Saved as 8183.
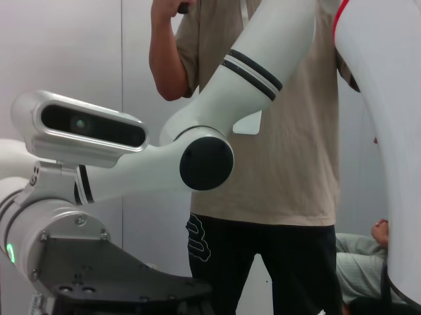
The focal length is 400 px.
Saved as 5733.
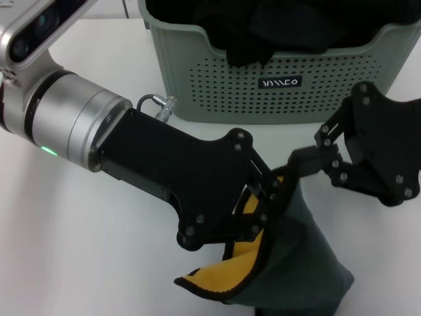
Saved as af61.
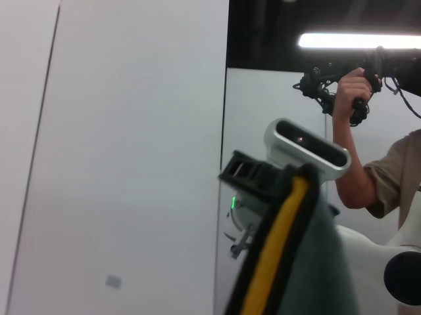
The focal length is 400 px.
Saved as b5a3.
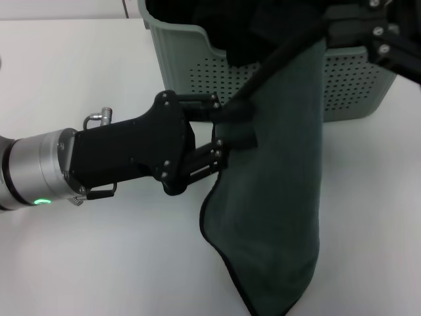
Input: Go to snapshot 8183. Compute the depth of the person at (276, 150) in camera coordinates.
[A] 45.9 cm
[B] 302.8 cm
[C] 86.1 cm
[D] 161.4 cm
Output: C
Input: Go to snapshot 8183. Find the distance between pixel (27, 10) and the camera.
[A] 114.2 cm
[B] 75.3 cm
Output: A
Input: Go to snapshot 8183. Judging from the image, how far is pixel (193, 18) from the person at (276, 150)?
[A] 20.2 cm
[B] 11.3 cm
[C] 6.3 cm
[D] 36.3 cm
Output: D
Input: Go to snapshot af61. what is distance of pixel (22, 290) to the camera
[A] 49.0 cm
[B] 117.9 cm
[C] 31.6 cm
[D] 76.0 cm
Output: D
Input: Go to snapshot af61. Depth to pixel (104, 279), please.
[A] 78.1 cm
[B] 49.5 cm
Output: A
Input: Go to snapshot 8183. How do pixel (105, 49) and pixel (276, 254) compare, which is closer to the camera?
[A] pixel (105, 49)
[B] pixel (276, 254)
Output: B
